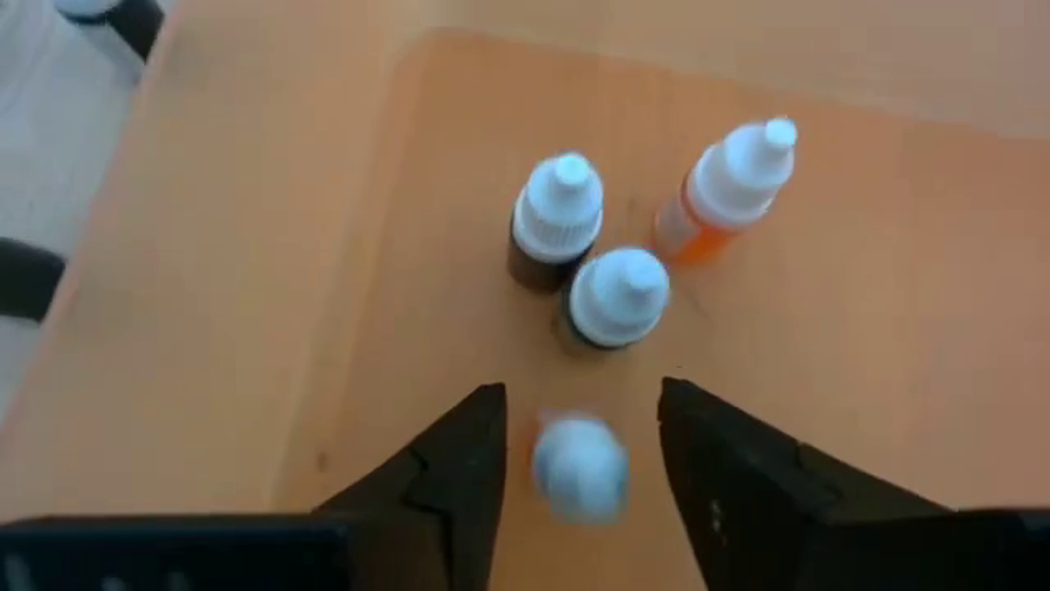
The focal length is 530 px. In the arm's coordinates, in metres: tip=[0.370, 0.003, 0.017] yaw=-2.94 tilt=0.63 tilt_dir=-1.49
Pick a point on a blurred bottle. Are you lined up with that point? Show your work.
Blurred bottle: at (579, 465)
Going straight down, the gripper lands at: (562, 403)
Error right in the image ~ -0.002 m
Error up in the image ~ -0.014 m
Image right, in the arm's axes = (cos(yaw), sin(yaw)) = (cos(-2.94), sin(-2.94)) = (-0.980, -0.200)
Image up, in the arm's axes = (-sin(yaw), cos(yaw)) = (0.200, -0.980)
Move = error right * image right + error up * image up = -0.002 * (-0.980, -0.200) + (-0.014) * (0.200, -0.980) = (-0.001, 0.014) m
New position = tip + move = (0.370, 0.003) + (-0.001, 0.014) = (0.369, 0.017) m
Length of the move = sqrt((-0.001)**2 + 0.014**2) = 0.014 m
Lined up (within 0.02 m)? 0.014 < 0.02, so yes
